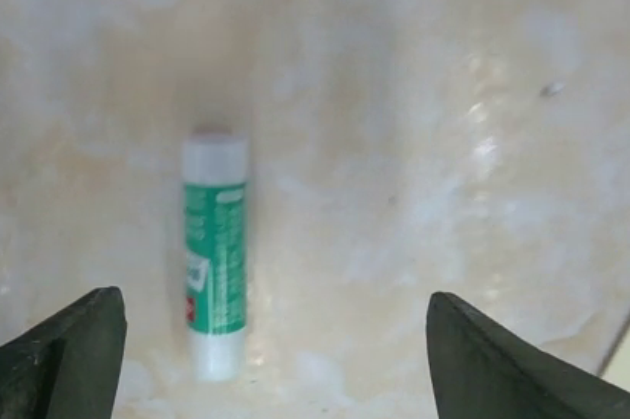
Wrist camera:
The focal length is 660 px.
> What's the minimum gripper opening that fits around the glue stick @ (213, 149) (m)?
Approximately 0.017 m.
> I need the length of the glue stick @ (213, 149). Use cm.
It comes to about 8.1 cm.
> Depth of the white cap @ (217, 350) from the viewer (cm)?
Around 21.1 cm.
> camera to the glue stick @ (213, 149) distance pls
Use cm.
19.9 cm or so.
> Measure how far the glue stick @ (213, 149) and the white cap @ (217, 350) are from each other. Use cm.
roughly 6.4 cm
